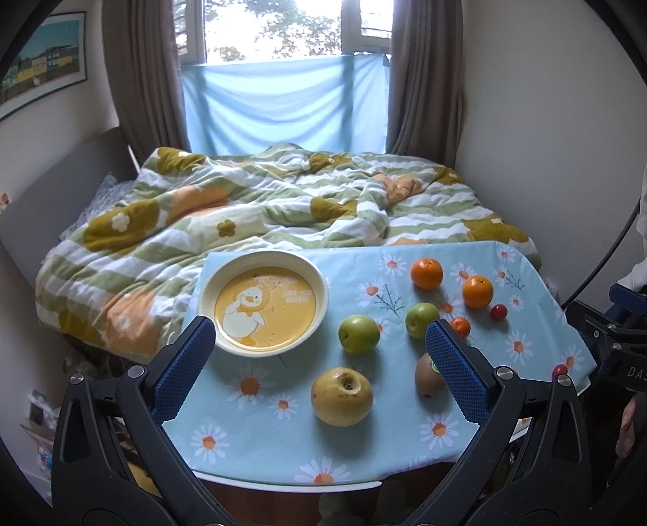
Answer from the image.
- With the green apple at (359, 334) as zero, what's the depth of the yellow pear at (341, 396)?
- Estimated -7.3 centimetres.
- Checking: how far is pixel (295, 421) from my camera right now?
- Close to 24.8 centimetres.
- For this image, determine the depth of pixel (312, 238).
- It's roughly 78.7 centimetres from the lens.
